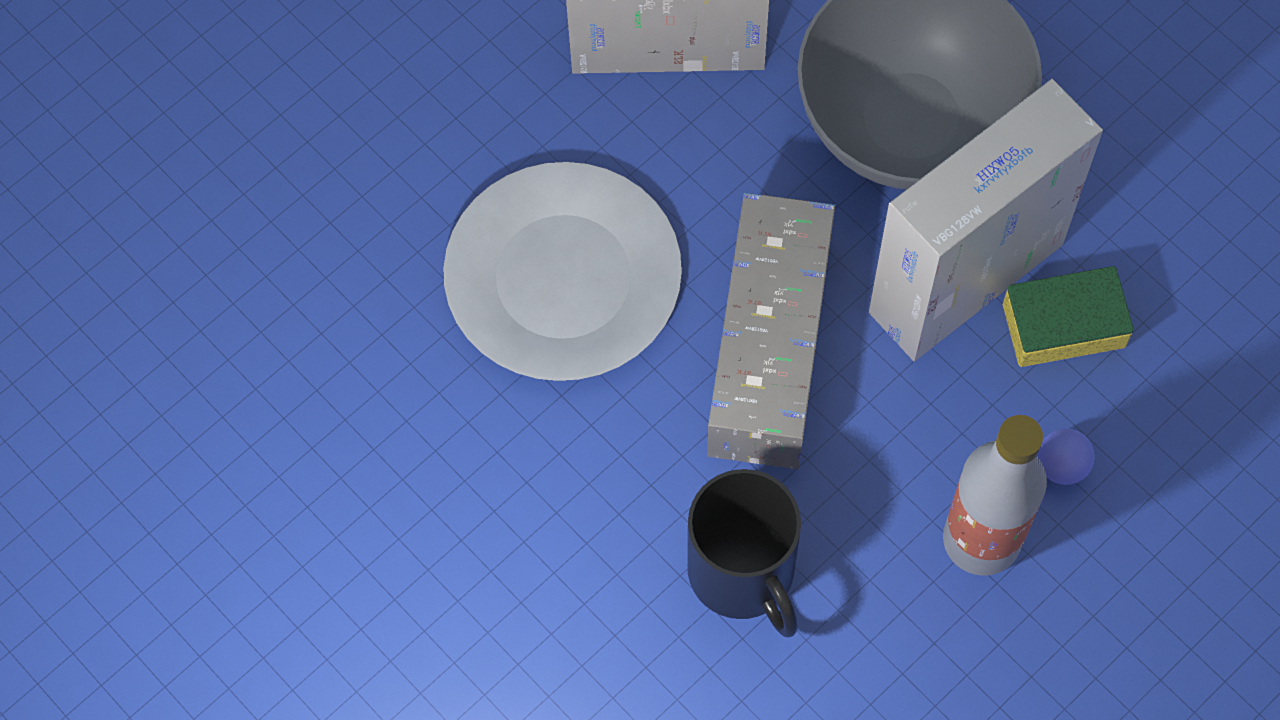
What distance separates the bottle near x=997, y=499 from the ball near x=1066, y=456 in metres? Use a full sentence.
From the bottle near x=997, y=499 to the ball near x=1066, y=456 it is 0.15m.
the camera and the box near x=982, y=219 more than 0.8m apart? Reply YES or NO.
YES.
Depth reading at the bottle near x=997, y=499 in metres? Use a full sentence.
The bottle near x=997, y=499 has a depth from the camera of 1.76m.
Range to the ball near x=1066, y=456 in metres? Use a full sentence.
The ball near x=1066, y=456 sits 1.89m from the camera.
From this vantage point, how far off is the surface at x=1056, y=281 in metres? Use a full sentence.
The distance between the lens and the surface at x=1056, y=281 is 1.95m.
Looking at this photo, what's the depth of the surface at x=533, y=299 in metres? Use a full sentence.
Measured from the camera, the surface at x=533, y=299 is 1.99m away.
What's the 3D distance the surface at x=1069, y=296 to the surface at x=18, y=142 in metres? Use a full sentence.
A string stretched from the surface at x=1069, y=296 to the surface at x=18, y=142 would measure 0.85m.
